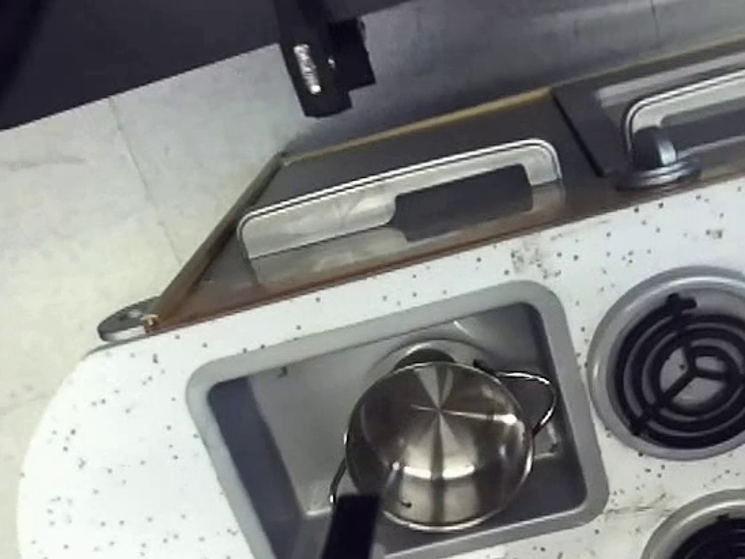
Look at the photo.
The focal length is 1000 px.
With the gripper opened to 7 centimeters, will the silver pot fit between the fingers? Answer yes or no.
No.
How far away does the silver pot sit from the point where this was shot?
Approximately 70.5 centimeters.
